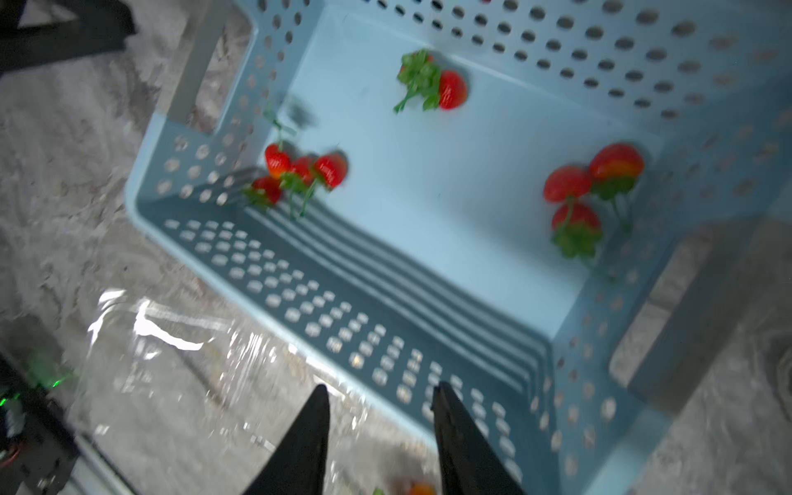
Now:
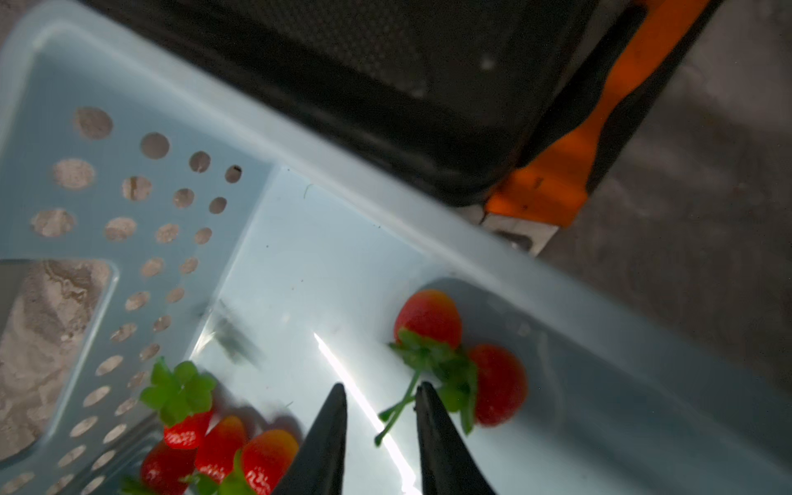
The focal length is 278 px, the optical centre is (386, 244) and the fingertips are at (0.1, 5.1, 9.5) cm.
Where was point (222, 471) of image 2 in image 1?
[303, 174]
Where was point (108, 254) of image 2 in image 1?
[255, 15]
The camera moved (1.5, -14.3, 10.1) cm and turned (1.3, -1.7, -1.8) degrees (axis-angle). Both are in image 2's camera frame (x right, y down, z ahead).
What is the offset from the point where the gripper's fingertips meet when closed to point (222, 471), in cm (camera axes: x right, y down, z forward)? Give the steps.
In image 1: (303, 174)
Lens distortion: small, but non-square pixels can throw off triangulation
Depth ≈ 12.3 cm
Right of the camera ≈ -7.3 cm
Down from the camera ≈ 9.4 cm
Offset = (right, down, depth) - fingertips = (-7.3, 9.4, 12.3) - (0.1, 5.1, 9.5) = (-7.4, 4.3, 2.8) cm
Would the fingertips close on that exact spot? no
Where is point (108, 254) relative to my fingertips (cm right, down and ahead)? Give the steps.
In image 1: (255, 15)
Lens distortion: small, but non-square pixels can throw off triangulation
Depth ≈ 9.6 cm
Right of the camera = (x - centre x) · depth / focal length = (108 - 386) · 9.6 / 278 = -9.6 cm
Down from the camera = (y - centre y) · depth / focal length = (254 - 244) · 9.6 / 278 = 0.3 cm
Offset = (right, down, depth) - fingertips = (-9.6, 0.3, 9.6) - (0.1, 5.1, 9.5) = (-9.7, -4.8, 0.1) cm
Would the fingertips close on that exact spot? no
